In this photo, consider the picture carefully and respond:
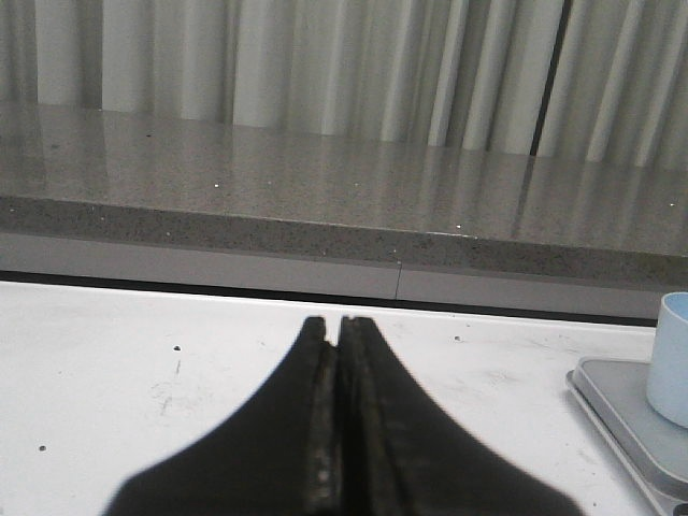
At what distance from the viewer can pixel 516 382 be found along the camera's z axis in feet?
1.618

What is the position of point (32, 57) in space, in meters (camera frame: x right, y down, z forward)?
(-0.630, -0.357, 1.073)

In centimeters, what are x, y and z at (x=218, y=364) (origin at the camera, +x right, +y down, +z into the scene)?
(-11.1, 11.5, 46.6)

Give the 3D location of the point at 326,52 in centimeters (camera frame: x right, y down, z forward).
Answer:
(-3.8, -37.6, 109.2)

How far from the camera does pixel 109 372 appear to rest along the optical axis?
0.439 m

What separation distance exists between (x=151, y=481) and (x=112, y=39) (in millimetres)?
1154

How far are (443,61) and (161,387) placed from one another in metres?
0.855

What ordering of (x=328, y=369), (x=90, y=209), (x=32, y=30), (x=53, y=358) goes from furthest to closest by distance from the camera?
(x=32, y=30) > (x=90, y=209) > (x=53, y=358) > (x=328, y=369)

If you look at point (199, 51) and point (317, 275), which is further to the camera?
point (199, 51)

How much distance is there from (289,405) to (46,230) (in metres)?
0.567

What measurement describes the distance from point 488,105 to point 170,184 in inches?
28.02

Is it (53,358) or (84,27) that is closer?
(53,358)

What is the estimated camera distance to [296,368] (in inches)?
3.79

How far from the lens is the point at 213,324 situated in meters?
0.532

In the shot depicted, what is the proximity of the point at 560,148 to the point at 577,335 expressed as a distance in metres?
0.730

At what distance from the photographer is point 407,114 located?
113.9cm

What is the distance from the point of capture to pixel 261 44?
1075 millimetres

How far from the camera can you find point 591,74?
1.160 m

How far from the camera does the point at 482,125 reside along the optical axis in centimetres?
111.2

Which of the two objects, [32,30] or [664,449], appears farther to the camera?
[32,30]

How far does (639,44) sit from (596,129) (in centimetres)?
19.3

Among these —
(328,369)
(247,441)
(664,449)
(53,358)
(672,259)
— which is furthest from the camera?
(672,259)

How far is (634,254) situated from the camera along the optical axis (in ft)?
1.953
